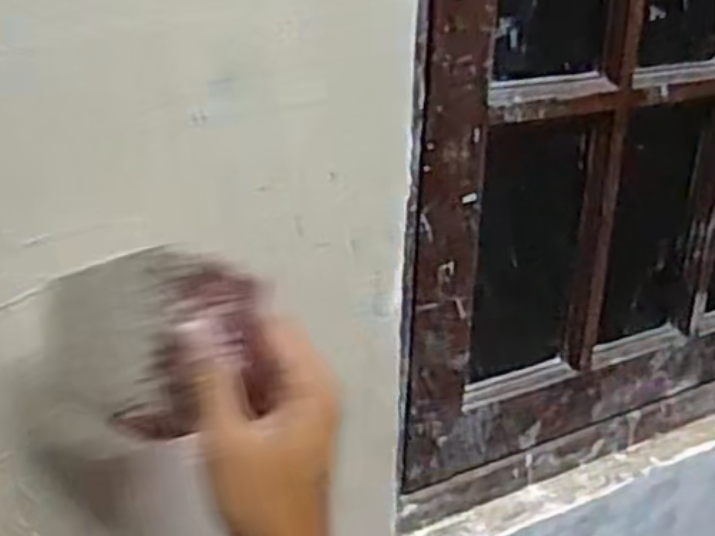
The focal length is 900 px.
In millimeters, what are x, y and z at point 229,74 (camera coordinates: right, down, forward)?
(-63, -94, 442)

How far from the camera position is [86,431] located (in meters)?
0.459

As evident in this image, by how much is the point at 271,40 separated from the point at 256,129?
0.044 meters

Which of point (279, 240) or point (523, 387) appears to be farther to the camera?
point (523, 387)

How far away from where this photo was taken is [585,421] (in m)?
0.754

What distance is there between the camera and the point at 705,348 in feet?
2.708

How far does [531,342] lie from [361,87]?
31.9cm

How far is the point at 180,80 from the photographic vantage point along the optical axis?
0.427m

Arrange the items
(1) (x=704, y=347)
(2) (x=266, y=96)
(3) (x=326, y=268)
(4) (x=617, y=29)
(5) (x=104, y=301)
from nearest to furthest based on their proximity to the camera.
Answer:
(5) (x=104, y=301) < (2) (x=266, y=96) < (3) (x=326, y=268) < (4) (x=617, y=29) < (1) (x=704, y=347)

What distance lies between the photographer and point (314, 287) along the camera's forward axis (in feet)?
1.687

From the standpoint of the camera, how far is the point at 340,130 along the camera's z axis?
1.615 ft

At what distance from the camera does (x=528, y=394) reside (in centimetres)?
70.6

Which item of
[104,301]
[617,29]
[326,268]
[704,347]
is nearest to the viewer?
[104,301]

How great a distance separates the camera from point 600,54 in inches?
25.72

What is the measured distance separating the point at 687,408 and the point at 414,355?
34.4 cm

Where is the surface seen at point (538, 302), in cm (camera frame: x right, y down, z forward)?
(14.2, 2.8, 72.5)

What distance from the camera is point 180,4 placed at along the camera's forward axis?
1.370 feet

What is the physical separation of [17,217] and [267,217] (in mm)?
134

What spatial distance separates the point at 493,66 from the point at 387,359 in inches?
7.90

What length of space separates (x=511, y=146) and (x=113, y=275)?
40.4 cm

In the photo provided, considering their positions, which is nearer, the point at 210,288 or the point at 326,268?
the point at 210,288

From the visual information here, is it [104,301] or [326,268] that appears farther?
[326,268]

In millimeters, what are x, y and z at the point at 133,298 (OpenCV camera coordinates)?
(-102, 14, 403)
